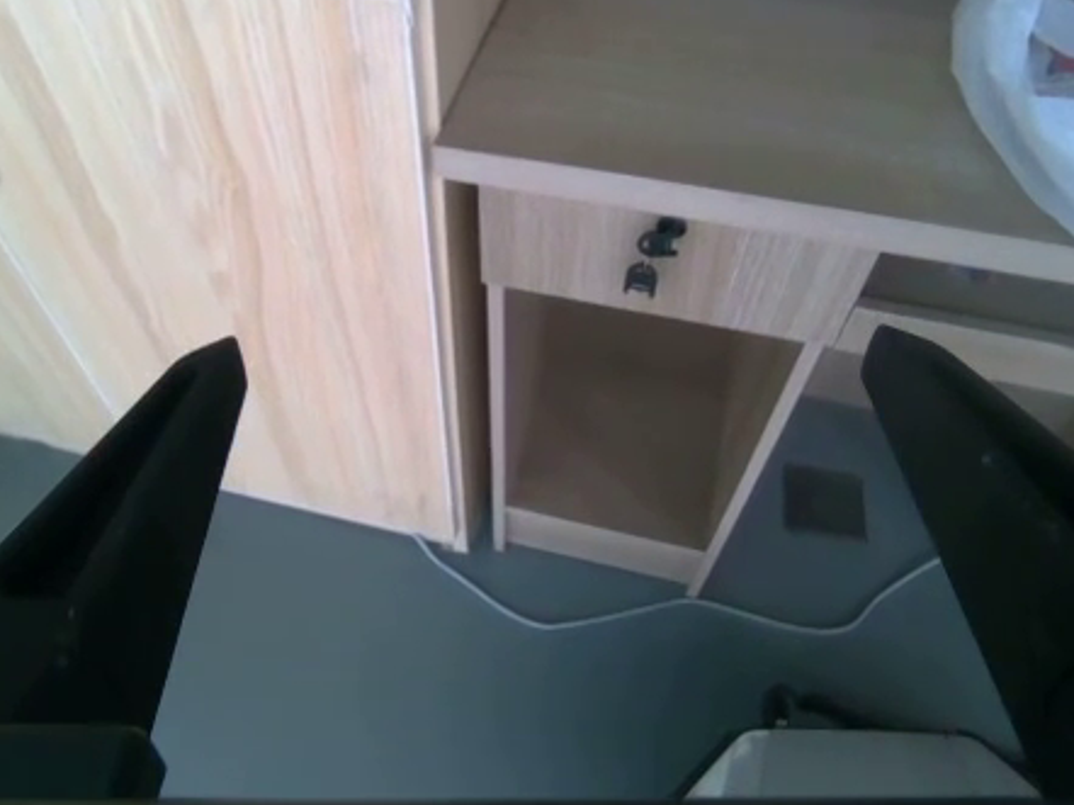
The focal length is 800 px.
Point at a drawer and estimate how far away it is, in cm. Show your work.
Location: (749, 280)
Edges: (482, 234), (853, 299)
Size in the image = √((853 − 482)² + (299 − 234)²) = 377 px
Actual size ≈ 29.2 cm
Distance from the camera = focal length × actual size ÷ size in the image = 800 × 29.2 ÷ 377 = 62.0 cm
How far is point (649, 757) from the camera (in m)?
0.992
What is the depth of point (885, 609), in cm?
110.4
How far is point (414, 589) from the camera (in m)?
1.124
